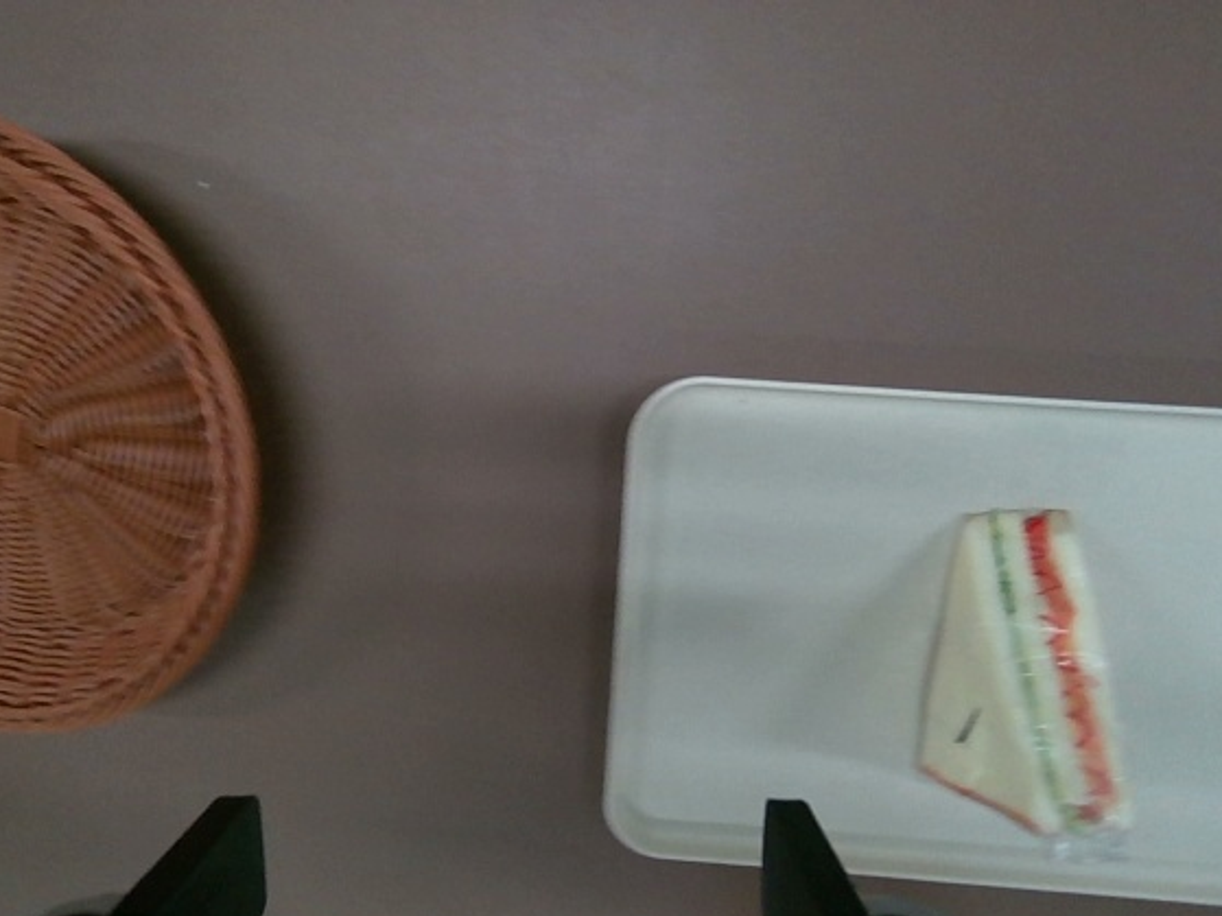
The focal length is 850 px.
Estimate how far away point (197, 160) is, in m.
0.39
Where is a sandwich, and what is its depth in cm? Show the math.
Location: (1028, 676)
Opposite edges: (979, 513), (1032, 830)
Apparent size = √((1032 − 979)² + (830 − 513)²) = 321 px
Physical size ≈ 14.5 cm
Distance = focal length × physical size / apparent size = 850 × 14.5 / 321 = 38.4 cm
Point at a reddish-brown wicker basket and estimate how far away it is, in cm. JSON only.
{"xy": [31, 416], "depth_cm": 41.6}
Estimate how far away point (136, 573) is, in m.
0.44
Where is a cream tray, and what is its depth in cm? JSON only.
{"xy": [796, 613], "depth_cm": 43.2}
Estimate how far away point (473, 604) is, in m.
0.45
